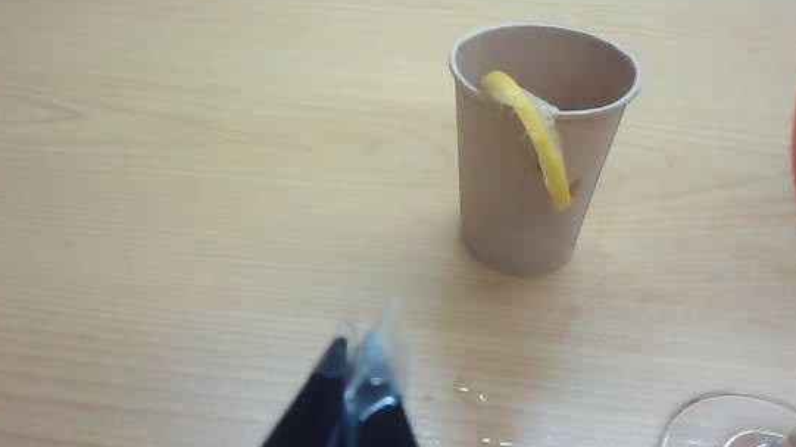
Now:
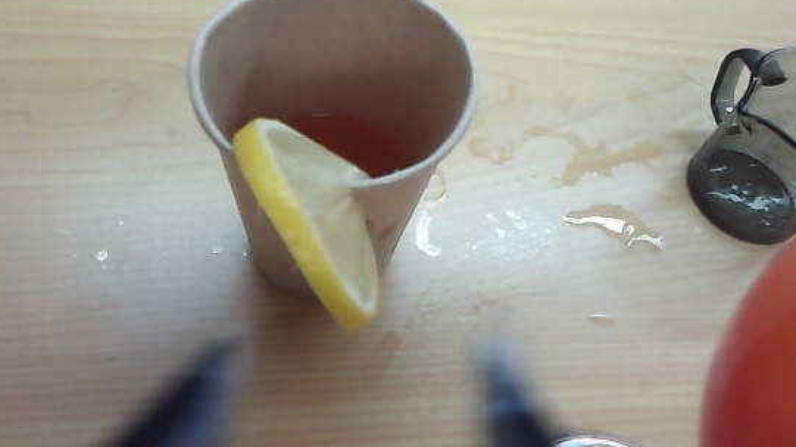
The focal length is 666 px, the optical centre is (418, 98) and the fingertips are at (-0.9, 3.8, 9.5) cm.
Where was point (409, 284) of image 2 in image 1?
[587, 276]
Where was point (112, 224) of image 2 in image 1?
[361, 211]
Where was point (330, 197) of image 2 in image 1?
[544, 115]
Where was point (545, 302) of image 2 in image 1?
[705, 301]
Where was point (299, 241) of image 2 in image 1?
[532, 122]
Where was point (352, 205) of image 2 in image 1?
[555, 125]
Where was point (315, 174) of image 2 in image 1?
[535, 101]
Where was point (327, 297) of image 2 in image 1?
[546, 162]
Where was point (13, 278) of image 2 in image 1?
[293, 235]
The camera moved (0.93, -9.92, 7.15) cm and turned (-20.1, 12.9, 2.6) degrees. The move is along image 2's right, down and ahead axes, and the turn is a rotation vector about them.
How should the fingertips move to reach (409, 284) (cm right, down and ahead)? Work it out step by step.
Match in image 1: (587, 276)
Lens distortion: small
With the camera's turn undone = (587, 276) rotated by (20.1, -12.9, -2.6) degrees = (432, 32)
Disparity in y = 32 - 284 = -252 px
Pixels from centre = 32 - 98 = -66 px
Depth = (focal length × move down - pixels from centre × move ahead) / disparity = (666 × (-9.92) - (-66) × 7.15) / (-252) = (-6606.72 - (-471.9)) / (-252) = -6134.82 / (-252) = 24.3 cm
Right of the camera = (x - centre x) × depth / focal length = (409 - 418) × 24.3 / 666 = -0.3 cm
Down from the camera = (y - centre y) × depth / focal length = (284 - 98) × 24.3 / 666 = 6.8 cm
Offset = (right, down, depth) - fingertips = (-0.3, 6.8, 24.3) - (-0.9, 3.8, 9.5) = (0.6, 3.0, 14.8) cm
Would the fingertips close on that exact spot? no
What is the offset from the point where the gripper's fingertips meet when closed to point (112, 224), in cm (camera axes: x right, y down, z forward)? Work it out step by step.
Match in image 1: (361, 211)
Lens distortion: small
With the camera's turn undone = (361, 211) rotated by (20.1, -12.9, -2.6) degrees = (203, -20)
Disparity in y = -20 - 224 = -244 px
Pixels from centre = -20 - 98 = -118 px
Depth = (focal length × move down - pixels from centre × move ahead) / disparity = (666 × (-9.92) - (-118) × 7.15) / (-244) = (-6606.72 - (-843.7)) / (-244) = -5763.02 / (-244) = 23.6 cm
Right of the camera = (x - centre x) × depth / focal length = (112 - 418) × 23.6 / 666 = -10.8 cm
Down from the camera = (y - centre y) × depth / focal length = (224 - 98) × 23.6 / 666 = 4.5 cm
Offset = (right, down, depth) - fingertips = (-10.8, 4.5, 23.6) - (-0.9, 3.8, 9.5) = (-9.9, 0.7, 14.1) cm
Would the fingertips close on that exact spot? no
